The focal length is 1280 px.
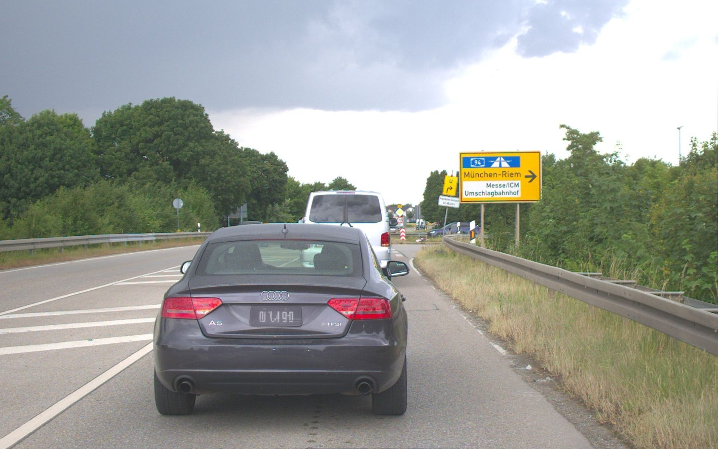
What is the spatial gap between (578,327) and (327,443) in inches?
237

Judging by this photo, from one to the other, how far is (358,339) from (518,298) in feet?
35.7

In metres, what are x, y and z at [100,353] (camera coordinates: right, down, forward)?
(-2.69, 1.39, 13.48)

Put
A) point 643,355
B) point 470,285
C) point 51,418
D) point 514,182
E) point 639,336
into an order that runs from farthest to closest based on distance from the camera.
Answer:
1. point 514,182
2. point 470,285
3. point 639,336
4. point 643,355
5. point 51,418

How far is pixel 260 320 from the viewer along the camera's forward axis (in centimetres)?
848

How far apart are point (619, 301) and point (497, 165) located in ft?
80.9

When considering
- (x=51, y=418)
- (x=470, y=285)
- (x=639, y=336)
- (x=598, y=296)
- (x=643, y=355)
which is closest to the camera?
(x=51, y=418)

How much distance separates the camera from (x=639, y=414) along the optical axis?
29.0 ft

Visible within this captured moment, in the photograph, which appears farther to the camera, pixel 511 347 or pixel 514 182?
pixel 514 182

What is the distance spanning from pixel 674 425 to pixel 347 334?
7.02ft

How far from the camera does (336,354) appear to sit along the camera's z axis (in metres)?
8.21

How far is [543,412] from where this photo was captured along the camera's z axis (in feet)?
31.7

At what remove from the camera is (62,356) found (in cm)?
1320

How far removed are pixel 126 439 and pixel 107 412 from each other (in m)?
1.13

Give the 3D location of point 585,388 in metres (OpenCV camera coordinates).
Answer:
(1.83, 1.35, 10.27)

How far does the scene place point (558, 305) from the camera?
16098 mm

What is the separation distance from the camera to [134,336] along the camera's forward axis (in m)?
15.4

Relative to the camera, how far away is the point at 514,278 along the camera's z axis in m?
23.5

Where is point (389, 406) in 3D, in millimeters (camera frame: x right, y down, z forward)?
(228, 1300, 8982)

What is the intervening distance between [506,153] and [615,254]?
1346 centimetres

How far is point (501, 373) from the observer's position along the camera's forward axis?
39.2ft

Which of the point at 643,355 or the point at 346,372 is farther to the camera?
the point at 643,355

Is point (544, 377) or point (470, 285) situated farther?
point (470, 285)
